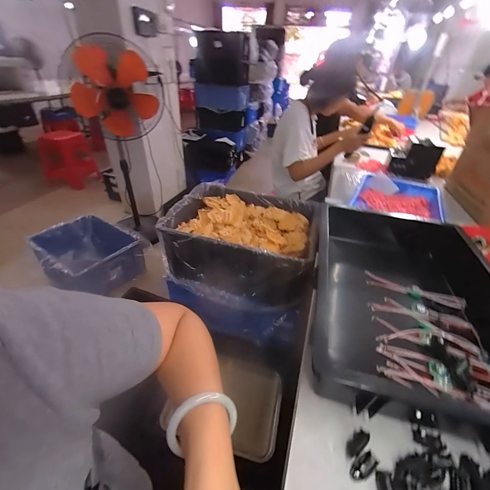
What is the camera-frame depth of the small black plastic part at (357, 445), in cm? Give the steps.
Edge pixels: (368, 431), (348, 457)
Physical size across the line of sight ≈ 4.0 cm
Size in pixels = √((368 − 348)² + (457 − 431)²) = 33 px
Focal length ≈ 250 px
Depth = focal length × physical size / size in pixels = 250 × 4.0 / 33 = 30.3 cm
